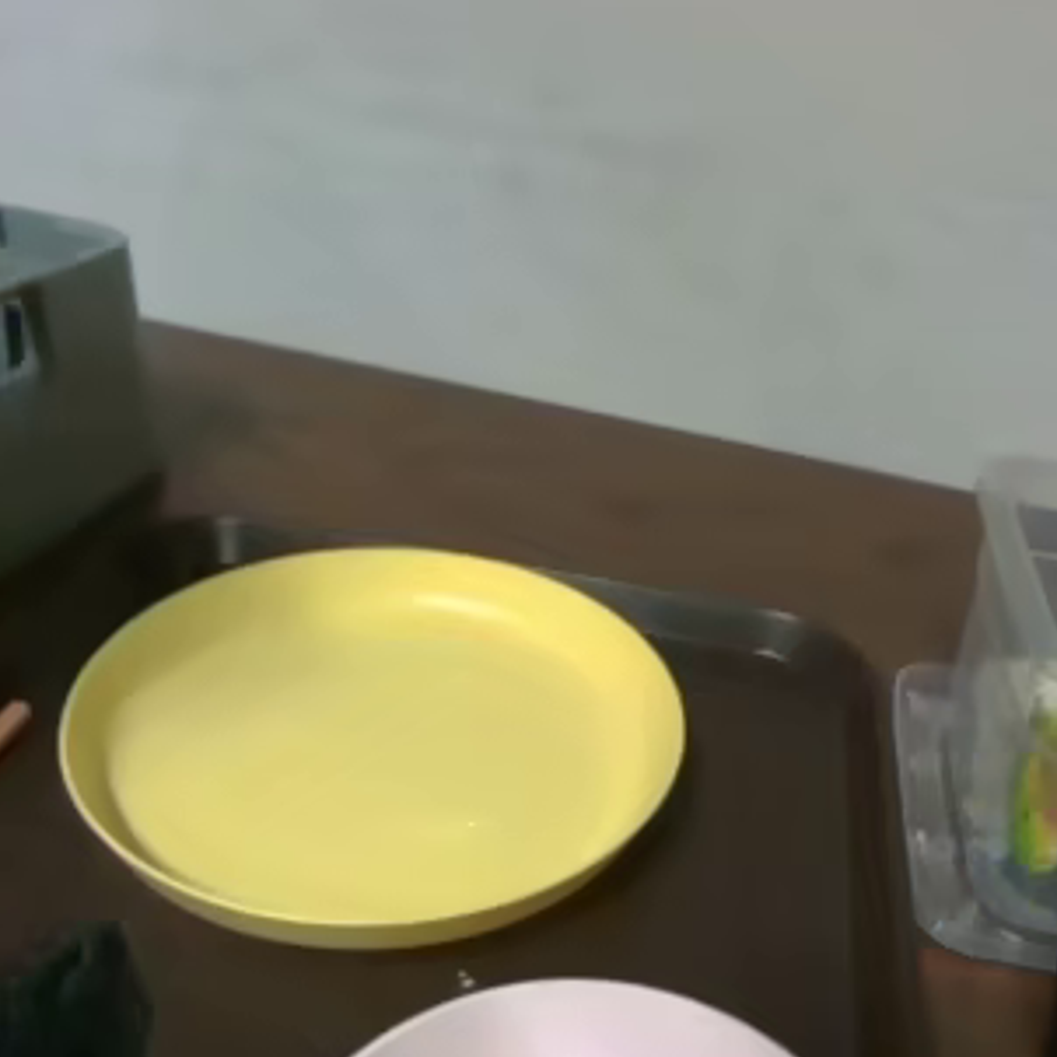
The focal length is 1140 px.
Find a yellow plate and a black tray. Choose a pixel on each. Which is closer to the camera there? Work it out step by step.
Yellow plate: pixel (379, 722), depth ≈ 37.1 cm
Black tray: pixel (743, 915), depth ≈ 32.4 cm
Comparison: 32.4 < 37.1
Closer to the camera: black tray
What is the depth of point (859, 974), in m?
0.311
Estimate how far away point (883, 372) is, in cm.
58.9
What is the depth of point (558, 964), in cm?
30.0
